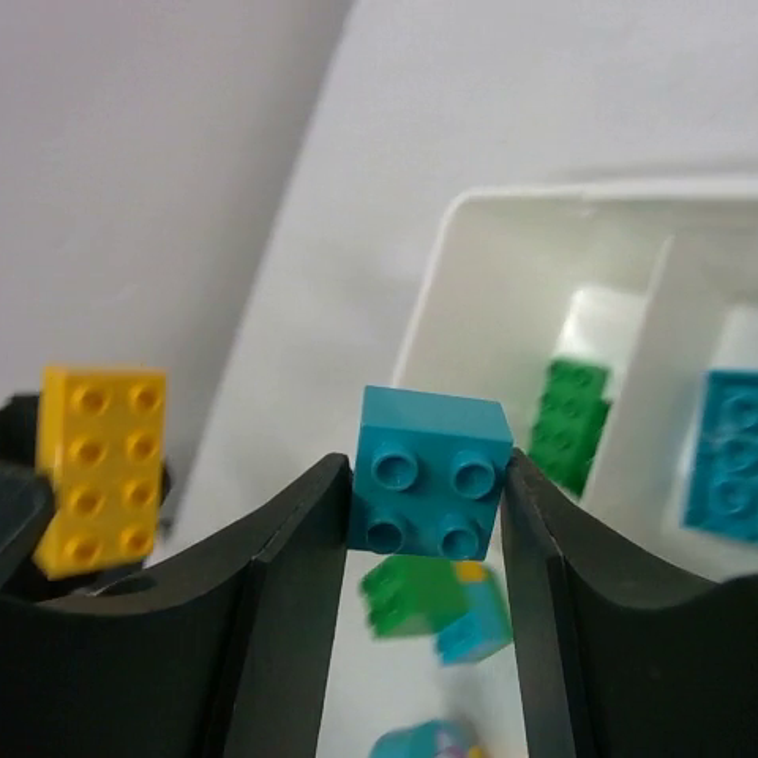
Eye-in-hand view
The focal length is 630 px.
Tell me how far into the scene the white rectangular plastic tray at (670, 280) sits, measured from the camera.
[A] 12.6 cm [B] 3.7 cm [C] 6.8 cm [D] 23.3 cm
D
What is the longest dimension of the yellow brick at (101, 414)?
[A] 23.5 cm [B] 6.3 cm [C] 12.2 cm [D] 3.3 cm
B
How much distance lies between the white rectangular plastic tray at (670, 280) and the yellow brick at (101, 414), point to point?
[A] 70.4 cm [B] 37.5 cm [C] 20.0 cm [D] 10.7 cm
C
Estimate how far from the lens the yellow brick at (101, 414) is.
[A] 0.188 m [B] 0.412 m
A
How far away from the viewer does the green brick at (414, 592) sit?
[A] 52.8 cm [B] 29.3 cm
B
